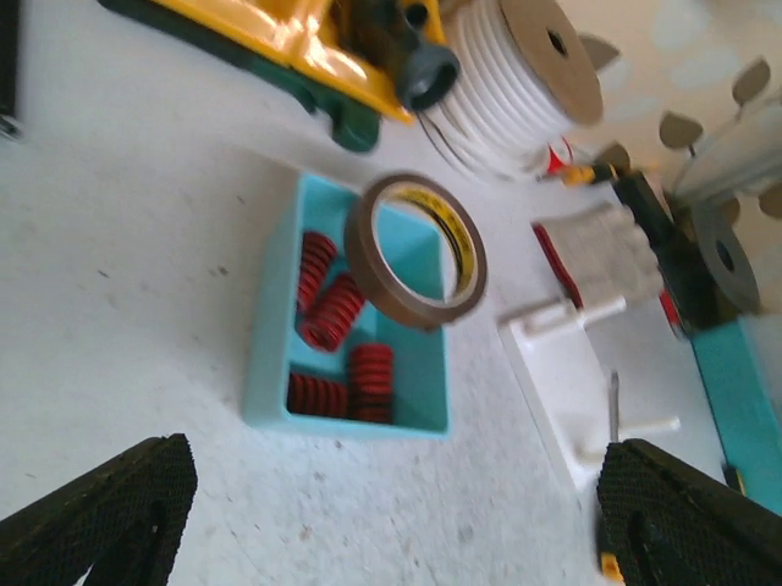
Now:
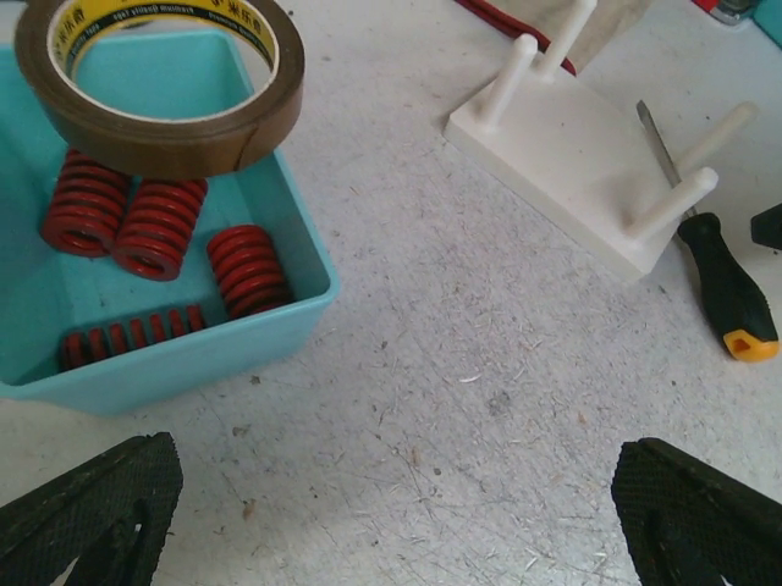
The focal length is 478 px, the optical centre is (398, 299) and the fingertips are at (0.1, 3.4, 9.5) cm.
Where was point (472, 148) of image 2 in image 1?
[512, 349]
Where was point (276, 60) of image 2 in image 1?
[471, 285]
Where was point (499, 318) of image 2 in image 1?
[484, 474]
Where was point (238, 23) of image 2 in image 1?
[454, 237]
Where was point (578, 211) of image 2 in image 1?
[554, 426]
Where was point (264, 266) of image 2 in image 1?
[387, 380]
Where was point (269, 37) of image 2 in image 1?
[471, 263]
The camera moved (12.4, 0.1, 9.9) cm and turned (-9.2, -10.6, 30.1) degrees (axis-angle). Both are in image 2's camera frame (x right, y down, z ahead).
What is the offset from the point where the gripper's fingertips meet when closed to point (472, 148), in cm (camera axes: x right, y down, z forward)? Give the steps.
In image 1: (512, 349)
Lens distortion: small
Without the rotation = (512, 349) rotated by (9.2, 10.6, -30.1) degrees = (598, 184)
Shift in x = 598 - 472 = 126 px
Pixels from centre = 598 - 398 = 200 px
Depth = (focal length * move right - pixels from centre * move ahead) / shift = (478 * 12.4 - 200 * 9.9) / 126 = (5927.2 - 1980) / 126 = 3947.2 / 126 = 31.3 cm
Right of the camera = (x - centre x) * depth / focal length = (472 - 398) * 31.3 / 478 = 4.8 cm
Down from the camera = (y - centre y) * depth / focal length = (148 - 299) * 31.3 / 478 = -9.9 cm
From the fingertips = (right, down, depth) - fingertips = (4.8, -9.9, 31.3) - (0.1, 3.4, 9.5) = (4.7, -13.3, 21.8) cm
Between the fingers? no
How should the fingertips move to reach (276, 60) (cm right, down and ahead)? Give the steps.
In image 1: (471, 285)
Lens distortion: small
Without the rotation = (471, 285) rotated by (9.2, 10.6, -30.1) degrees = (525, 147)
Shift in x = 525 - 276 = 249 px
Pixels from centre = 525 - 398 = 127 px
Depth = (focal length * move right - pixels from centre * move ahead) / shift = (478 * 12.4 - 127 * 9.9) / 249 = (5927.2 - 1257.3) / 249 = 4669.9 / 249 = 18.8 cm
Right of the camera = (x - centre x) * depth / focal length = (276 - 398) * 18.8 / 478 = -4.8 cm
Down from the camera = (y - centre y) * depth / focal length = (60 - 299) * 18.8 / 478 = -9.4 cm
From the fingertips = (right, down, depth) - fingertips = (-4.8, -9.4, 18.8) - (0.1, 3.4, 9.5) = (-4.9, -12.8, 9.3) cm
Between the fingers? no
